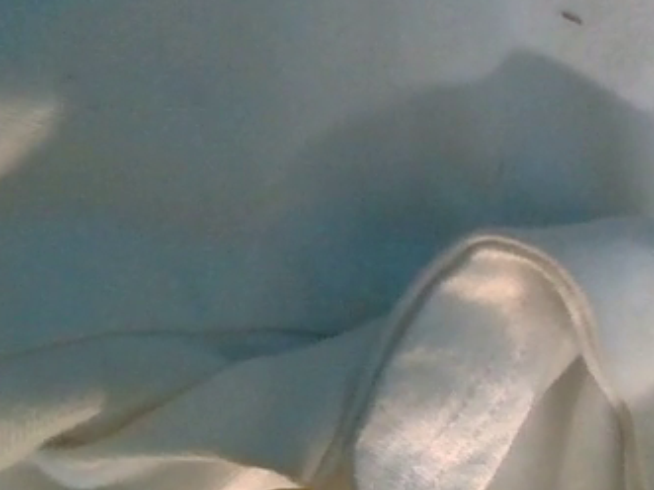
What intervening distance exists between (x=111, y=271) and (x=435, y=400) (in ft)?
0.162

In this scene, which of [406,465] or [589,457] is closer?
[406,465]

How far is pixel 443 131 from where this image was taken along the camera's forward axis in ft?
0.408

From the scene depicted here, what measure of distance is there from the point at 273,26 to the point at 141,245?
37 mm

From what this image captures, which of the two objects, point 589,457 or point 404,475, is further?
point 589,457

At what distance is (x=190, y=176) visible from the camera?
11.5 cm

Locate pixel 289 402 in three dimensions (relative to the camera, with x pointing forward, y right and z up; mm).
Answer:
(101, -5, -21)

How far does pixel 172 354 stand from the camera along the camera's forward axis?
0.112m

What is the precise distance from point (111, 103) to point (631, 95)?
0.087 m

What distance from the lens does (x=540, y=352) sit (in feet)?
0.364

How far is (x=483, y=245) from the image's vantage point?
0.321 ft

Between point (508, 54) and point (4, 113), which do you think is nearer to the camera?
point (4, 113)

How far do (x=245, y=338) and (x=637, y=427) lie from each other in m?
0.064

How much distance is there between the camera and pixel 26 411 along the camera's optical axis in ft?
0.335

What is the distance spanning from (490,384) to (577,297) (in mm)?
17

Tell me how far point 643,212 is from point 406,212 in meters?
0.048

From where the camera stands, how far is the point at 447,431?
104mm

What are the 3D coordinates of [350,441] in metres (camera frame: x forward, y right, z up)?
(0.098, 0.003, -0.025)

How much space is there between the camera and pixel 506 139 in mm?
128

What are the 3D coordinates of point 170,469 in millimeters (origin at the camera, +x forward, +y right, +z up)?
(106, -21, -30)

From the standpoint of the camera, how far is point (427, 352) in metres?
0.101
